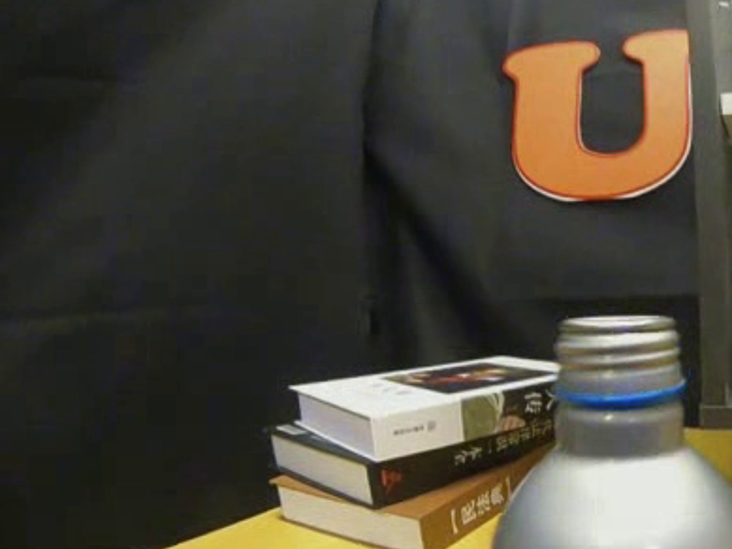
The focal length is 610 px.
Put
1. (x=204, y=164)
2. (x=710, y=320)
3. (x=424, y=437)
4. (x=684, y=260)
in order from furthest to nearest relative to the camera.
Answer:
(x=204, y=164), (x=684, y=260), (x=424, y=437), (x=710, y=320)

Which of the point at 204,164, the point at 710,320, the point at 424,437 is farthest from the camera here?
the point at 204,164

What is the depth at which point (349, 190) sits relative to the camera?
0.95 m

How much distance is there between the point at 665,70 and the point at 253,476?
2.784 feet

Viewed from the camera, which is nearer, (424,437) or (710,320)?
(710,320)

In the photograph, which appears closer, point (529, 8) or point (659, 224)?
point (659, 224)

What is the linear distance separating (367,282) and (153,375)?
36.7cm

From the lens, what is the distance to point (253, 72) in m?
0.89

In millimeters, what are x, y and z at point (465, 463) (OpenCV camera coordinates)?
(72, 170, 456)

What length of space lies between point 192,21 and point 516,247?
651 mm

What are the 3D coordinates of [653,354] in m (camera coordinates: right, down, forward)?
(0.056, 0.018, 0.107)

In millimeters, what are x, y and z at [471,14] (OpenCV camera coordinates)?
(131, -492, 924)

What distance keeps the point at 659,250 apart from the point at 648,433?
660 mm

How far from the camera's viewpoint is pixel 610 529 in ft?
0.32

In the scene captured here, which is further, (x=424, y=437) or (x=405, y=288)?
(x=405, y=288)

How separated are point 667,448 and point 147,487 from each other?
2.662ft

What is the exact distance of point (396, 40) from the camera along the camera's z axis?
0.97 metres

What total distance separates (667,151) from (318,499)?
61.0 cm

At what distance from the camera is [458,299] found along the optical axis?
0.89 metres

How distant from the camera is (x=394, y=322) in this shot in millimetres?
952

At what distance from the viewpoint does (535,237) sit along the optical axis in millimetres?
804

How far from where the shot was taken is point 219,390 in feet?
2.70

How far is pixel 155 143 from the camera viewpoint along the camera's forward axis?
32.14 inches
